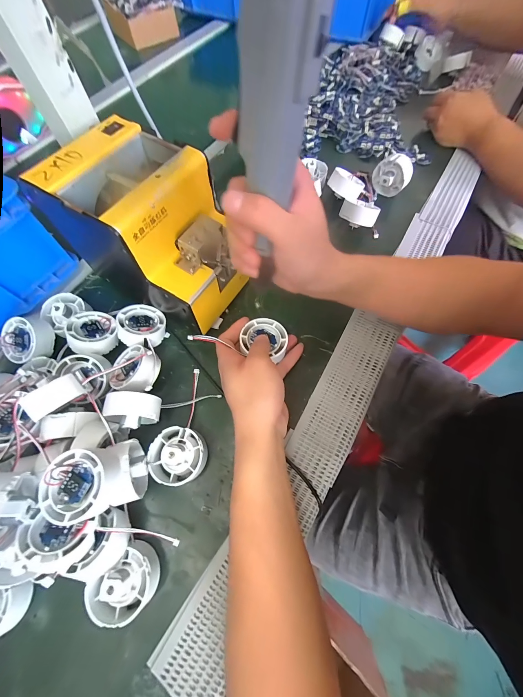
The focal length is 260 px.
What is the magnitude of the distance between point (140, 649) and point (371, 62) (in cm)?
99.3

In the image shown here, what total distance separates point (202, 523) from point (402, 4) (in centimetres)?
101.3

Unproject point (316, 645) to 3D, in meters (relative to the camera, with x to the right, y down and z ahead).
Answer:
(0.041, 0.218, 0.194)

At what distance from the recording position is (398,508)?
1.269 feet

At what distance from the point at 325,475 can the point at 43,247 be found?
1.455 feet

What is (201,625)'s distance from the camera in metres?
0.226

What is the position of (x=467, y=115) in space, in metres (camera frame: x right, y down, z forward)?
(0.352, -0.398, 0.451)

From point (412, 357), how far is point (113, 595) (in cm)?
49.6

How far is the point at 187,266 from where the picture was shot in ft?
0.928

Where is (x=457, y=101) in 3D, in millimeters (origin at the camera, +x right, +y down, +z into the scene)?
(338, -425, 454)

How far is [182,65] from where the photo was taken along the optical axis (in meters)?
0.791

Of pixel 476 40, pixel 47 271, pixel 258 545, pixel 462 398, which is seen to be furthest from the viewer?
pixel 476 40

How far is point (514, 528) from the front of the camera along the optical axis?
0.303 metres

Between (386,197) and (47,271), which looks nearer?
(47,271)

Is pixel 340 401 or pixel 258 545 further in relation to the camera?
pixel 340 401

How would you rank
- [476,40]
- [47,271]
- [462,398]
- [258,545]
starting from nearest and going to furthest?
1. [258,545]
2. [47,271]
3. [462,398]
4. [476,40]

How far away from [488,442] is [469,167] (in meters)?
0.474

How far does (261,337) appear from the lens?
28.4cm

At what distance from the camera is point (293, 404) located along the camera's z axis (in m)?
0.298

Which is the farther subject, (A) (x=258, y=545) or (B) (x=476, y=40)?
(B) (x=476, y=40)

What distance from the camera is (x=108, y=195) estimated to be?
28.8 centimetres

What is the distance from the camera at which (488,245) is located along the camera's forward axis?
0.547 metres

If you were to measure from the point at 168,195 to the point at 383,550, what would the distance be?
0.540 meters
